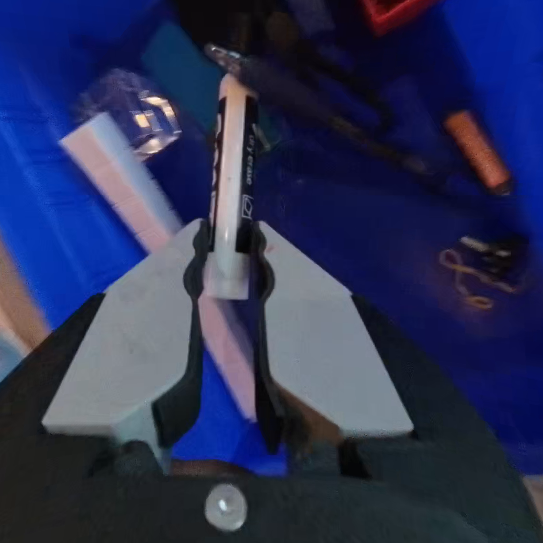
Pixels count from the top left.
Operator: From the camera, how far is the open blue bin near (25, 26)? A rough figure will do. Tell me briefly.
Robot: The distance between the lens and the open blue bin near (25, 26) is 0.16m.
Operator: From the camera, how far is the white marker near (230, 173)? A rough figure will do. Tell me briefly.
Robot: The distance between the lens and the white marker near (230, 173) is 0.13m.
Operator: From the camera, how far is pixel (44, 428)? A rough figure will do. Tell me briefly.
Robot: The distance between the lens and pixel (44, 428) is 0.06m.
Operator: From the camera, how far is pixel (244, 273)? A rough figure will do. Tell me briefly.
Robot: The distance between the lens and pixel (244, 273) is 0.14m.
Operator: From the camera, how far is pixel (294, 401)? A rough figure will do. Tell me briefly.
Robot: The distance between the lens and pixel (294, 401) is 0.07m.
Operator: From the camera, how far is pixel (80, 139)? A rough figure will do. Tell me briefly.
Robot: The distance between the lens and pixel (80, 139) is 0.16m.
